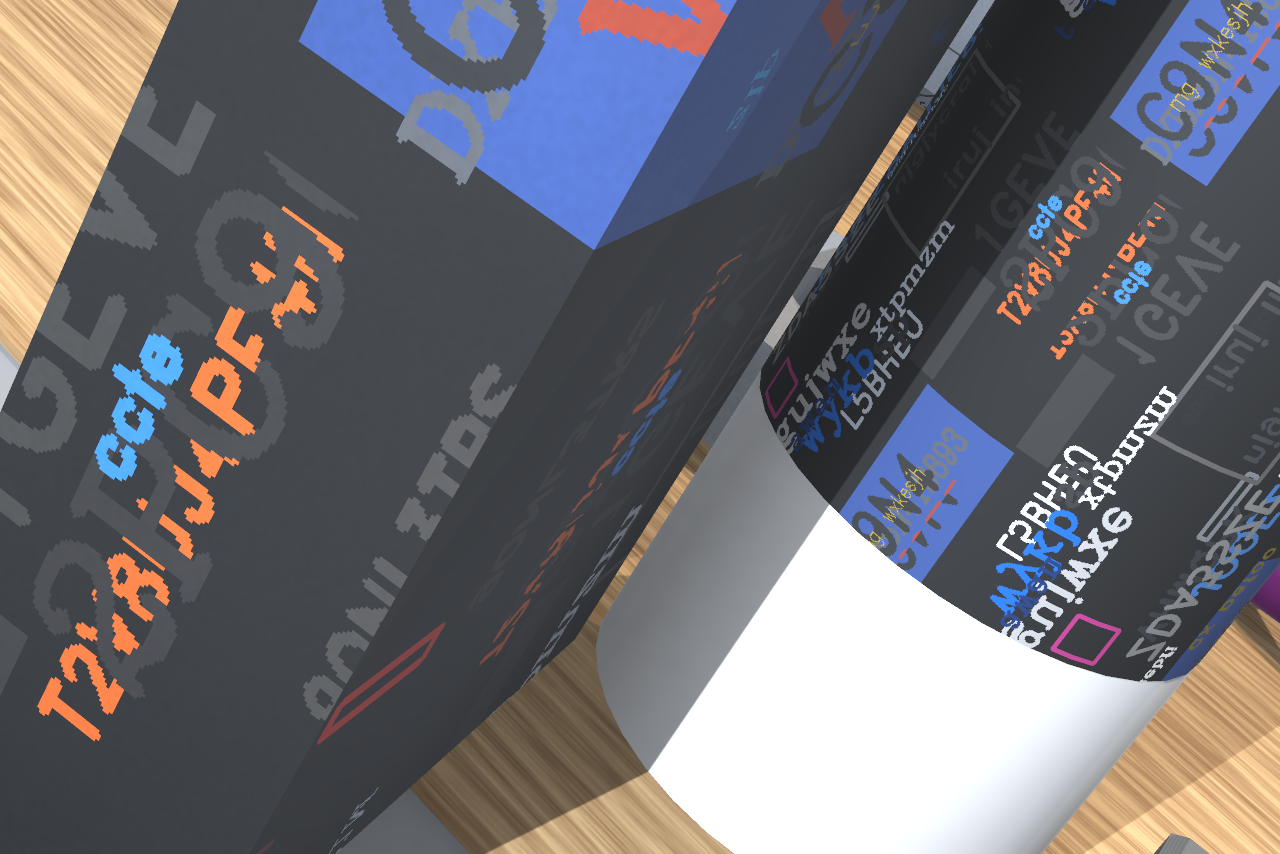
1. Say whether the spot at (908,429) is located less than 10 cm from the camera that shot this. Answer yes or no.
no
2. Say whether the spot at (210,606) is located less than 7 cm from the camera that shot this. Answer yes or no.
no
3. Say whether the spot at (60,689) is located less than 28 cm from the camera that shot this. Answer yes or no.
yes
